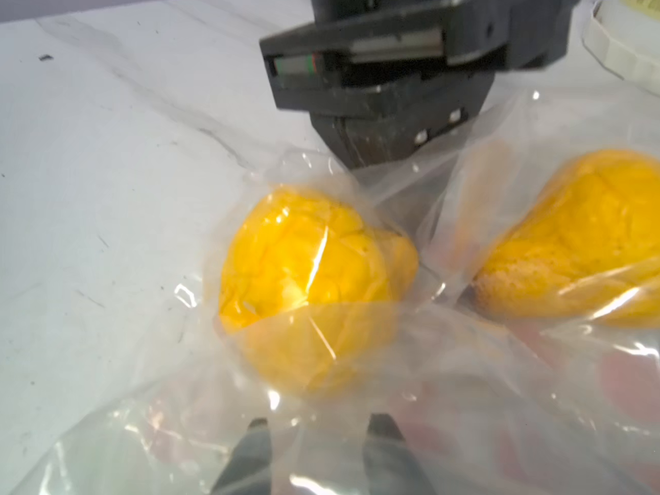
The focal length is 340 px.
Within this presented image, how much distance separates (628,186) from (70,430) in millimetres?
220

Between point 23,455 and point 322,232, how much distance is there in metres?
0.13

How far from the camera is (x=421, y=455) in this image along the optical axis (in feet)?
0.38

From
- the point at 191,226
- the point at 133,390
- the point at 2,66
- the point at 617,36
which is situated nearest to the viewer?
the point at 133,390

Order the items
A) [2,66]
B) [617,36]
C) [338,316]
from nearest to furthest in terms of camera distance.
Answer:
[338,316]
[2,66]
[617,36]

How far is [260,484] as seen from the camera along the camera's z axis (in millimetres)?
77

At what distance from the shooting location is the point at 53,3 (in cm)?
35.4

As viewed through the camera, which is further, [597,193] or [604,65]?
[604,65]

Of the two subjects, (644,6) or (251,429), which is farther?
(644,6)

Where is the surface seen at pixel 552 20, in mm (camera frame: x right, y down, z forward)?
(66, -63, 103)

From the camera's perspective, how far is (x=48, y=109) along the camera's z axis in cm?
23.5

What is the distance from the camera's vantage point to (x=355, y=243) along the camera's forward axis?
0.12 meters

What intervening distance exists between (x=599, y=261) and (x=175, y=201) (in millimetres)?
197

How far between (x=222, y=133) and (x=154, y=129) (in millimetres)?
47

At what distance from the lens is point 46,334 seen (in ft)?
0.48

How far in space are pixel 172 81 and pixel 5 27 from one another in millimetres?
191

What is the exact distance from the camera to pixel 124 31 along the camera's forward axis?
302 mm

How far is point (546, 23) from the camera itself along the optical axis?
101mm

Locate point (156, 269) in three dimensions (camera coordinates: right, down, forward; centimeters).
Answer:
(-8.6, 1.0, 16.7)

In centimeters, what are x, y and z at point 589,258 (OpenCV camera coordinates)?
(9.0, 0.3, 12.2)

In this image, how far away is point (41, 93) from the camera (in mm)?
245

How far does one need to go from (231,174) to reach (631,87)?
0.32m

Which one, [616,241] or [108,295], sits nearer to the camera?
[616,241]
